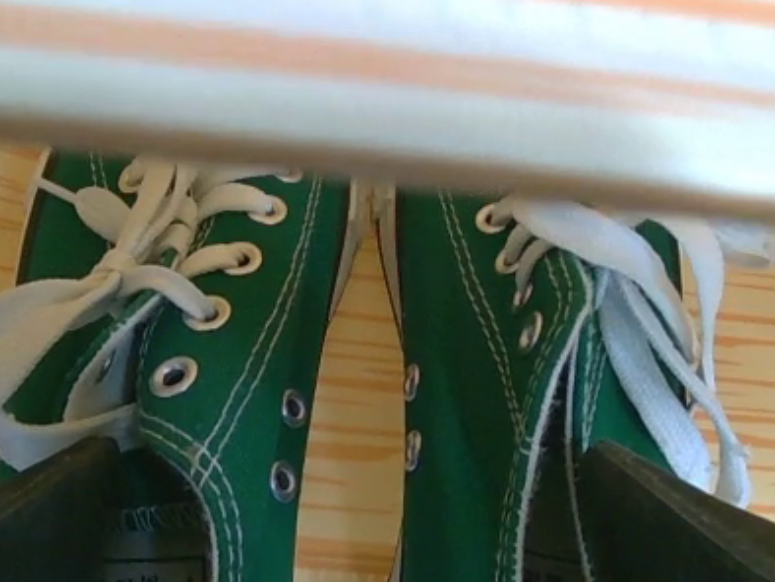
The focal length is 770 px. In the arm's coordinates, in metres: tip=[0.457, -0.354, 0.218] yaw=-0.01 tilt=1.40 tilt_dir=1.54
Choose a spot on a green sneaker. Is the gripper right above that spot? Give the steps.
Green sneaker: at (170, 307)
Where the gripper would land: (323, 540)
Offset right in the picture: about -0.036 m
Offset up in the picture: about 0.028 m
Picture right, in the arm's axes = (cos(yaw), sin(yaw)) = (cos(-0.01), sin(-0.01)) = (1.000, -0.010)
Picture up, in the arm's axes = (-sin(yaw), cos(yaw)) = (0.010, 1.000)
Move = offset right * picture right + offset up * picture up = -0.036 * (1.000, -0.010) + 0.028 * (0.010, 1.000) = (-0.036, 0.028) m
New position = tip + move = (0.457, -0.354) + (-0.036, 0.028) = (0.421, -0.326) m
Length of the move = sqrt((-0.036)^2 + 0.028^2) = 0.046 m
Lined up (within 0.02 m)? 0.046 >= 0.02, so no
